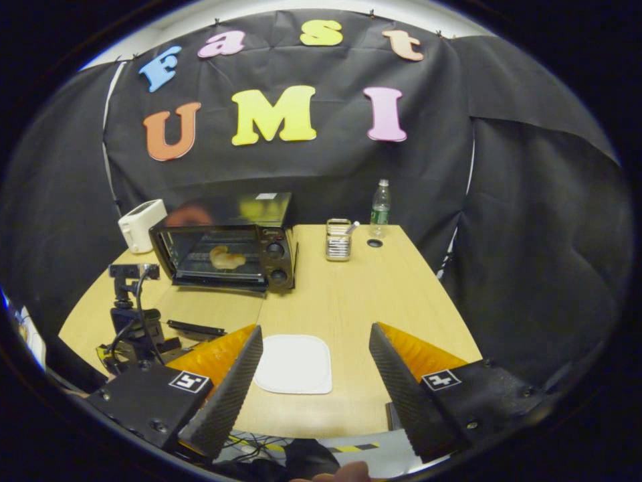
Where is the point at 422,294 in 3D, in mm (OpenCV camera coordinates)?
(249, 148, 475)

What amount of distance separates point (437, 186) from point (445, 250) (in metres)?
0.443

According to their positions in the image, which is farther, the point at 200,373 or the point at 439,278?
the point at 439,278

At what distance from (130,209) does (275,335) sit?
927 mm

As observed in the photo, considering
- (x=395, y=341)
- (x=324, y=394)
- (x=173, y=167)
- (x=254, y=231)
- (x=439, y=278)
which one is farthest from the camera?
(x=439, y=278)

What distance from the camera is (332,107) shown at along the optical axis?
738mm

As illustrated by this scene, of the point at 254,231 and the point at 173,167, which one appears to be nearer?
the point at 254,231

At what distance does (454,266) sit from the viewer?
3.439 ft

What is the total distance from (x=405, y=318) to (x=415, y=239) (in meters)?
0.745

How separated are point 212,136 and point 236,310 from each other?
78.5 cm

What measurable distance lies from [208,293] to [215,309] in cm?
6.8

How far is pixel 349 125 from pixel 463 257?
916 mm

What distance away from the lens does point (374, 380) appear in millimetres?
281

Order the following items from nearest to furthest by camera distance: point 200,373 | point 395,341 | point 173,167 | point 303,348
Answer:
point 200,373
point 395,341
point 303,348
point 173,167

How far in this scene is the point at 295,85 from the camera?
68.0cm

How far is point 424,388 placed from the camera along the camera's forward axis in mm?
61

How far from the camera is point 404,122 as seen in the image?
2.515 feet

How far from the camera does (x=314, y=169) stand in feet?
2.792

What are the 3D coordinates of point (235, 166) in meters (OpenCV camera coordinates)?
(-0.354, -0.357, 0.810)

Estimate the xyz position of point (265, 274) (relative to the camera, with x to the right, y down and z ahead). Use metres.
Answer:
(-0.125, 0.086, 0.468)

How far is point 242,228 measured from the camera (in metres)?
0.404

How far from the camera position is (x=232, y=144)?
765mm

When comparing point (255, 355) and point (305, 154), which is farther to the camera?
point (305, 154)
